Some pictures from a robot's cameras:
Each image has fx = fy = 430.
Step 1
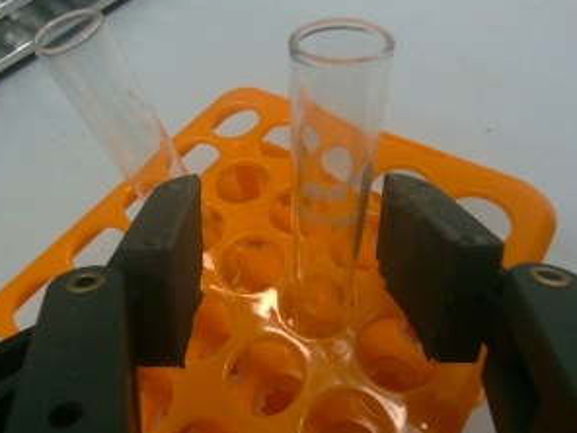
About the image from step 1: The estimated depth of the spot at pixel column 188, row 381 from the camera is 10 centimetres.
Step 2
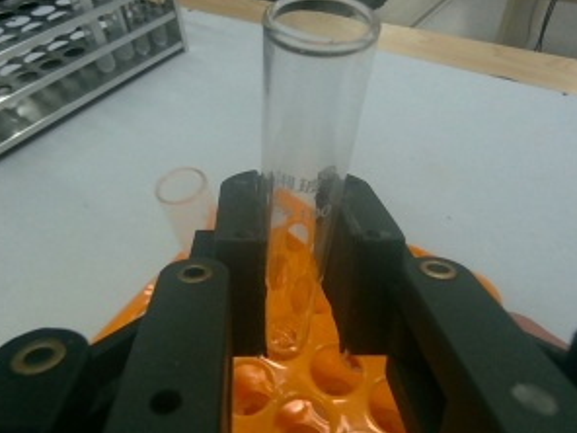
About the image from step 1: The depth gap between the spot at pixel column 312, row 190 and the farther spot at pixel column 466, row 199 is 9 centimetres.
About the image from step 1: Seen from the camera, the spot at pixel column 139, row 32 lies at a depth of 31 centimetres.
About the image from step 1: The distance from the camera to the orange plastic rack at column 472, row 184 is 13 centimetres.
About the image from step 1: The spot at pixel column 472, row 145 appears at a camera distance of 20 centimetres.
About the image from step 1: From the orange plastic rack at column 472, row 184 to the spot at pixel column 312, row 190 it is 7 centimetres.
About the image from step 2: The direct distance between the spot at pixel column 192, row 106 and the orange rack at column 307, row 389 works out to 27 centimetres.
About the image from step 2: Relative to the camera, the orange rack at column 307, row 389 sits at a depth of 14 centimetres.
